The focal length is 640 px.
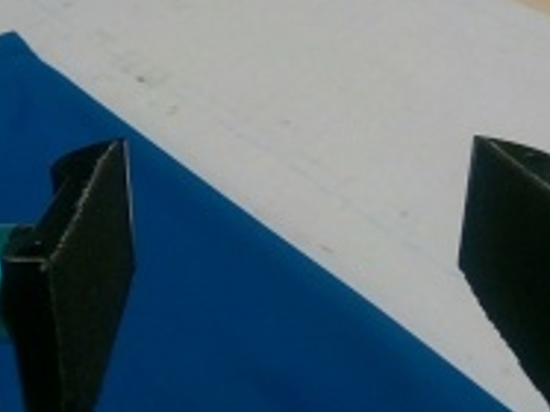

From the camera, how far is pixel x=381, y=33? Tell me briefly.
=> 14.5 inches.
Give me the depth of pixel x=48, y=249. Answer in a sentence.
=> I'd say 2.9 inches.
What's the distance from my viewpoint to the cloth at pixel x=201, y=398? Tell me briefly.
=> Close to 8.3 inches.
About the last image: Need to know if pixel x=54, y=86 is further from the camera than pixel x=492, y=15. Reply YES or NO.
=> NO
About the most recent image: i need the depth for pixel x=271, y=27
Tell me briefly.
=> Close to 14.6 inches.
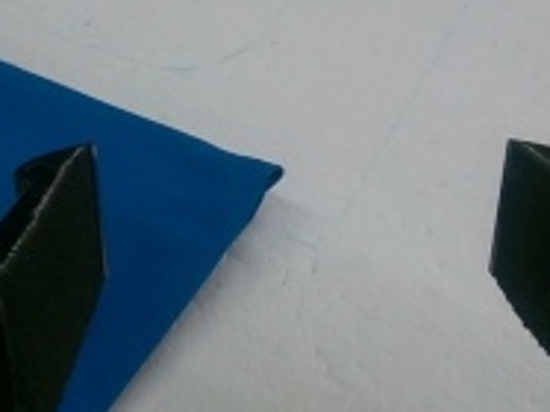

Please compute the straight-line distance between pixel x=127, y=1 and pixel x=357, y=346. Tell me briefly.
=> Straight line: 7.8 inches.
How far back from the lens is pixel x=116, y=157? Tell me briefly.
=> Looks like 8.7 inches.
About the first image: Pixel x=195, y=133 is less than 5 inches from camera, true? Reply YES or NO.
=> NO
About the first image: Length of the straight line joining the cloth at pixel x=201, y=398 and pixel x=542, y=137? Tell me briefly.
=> roughly 8.1 inches
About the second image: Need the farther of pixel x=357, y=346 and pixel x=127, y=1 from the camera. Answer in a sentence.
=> Pixel x=127, y=1 lies farther out.
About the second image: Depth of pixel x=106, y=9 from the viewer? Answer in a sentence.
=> It's about 11.4 inches away.
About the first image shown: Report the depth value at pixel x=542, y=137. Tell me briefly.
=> 12.3 inches or so.
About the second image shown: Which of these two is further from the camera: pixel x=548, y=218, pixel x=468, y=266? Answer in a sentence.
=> The farther one is pixel x=468, y=266.
